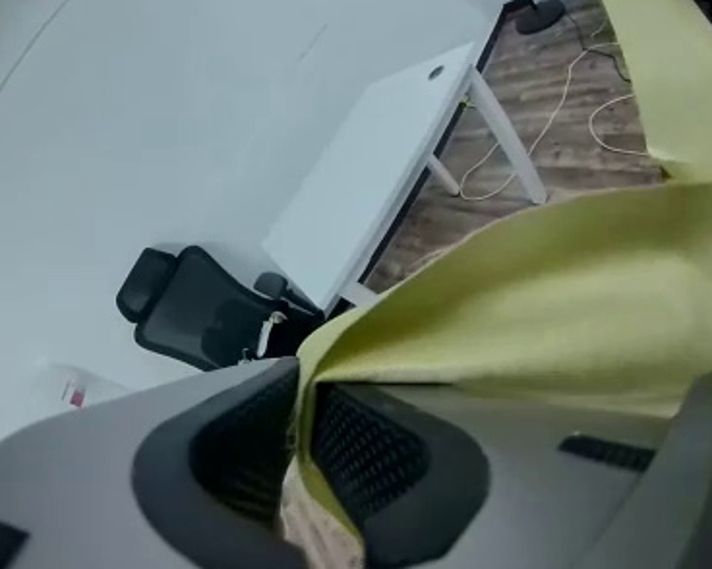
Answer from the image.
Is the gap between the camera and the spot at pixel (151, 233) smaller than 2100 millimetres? Yes.
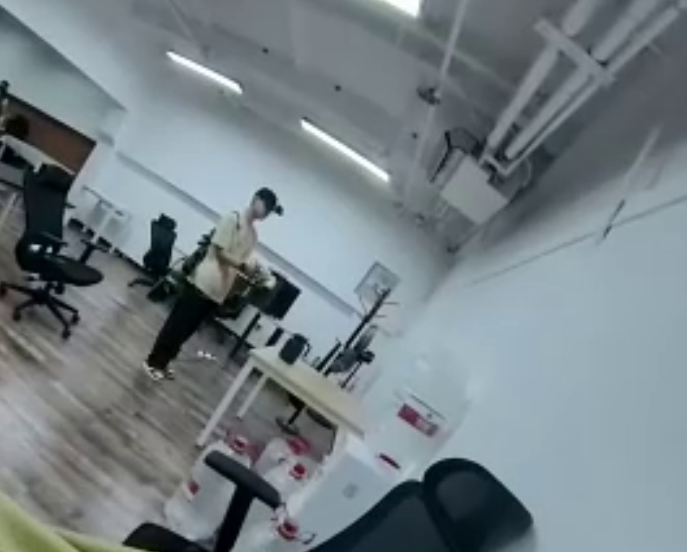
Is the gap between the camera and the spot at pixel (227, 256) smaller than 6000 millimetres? Yes.
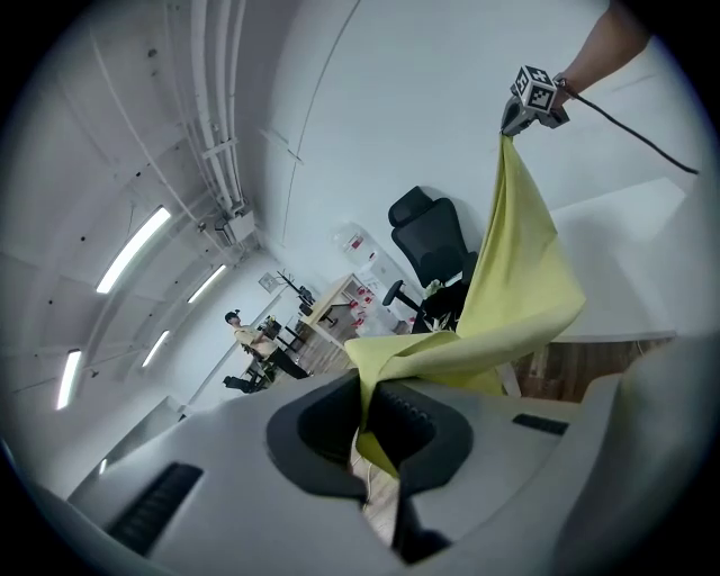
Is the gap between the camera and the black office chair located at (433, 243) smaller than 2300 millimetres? Yes.
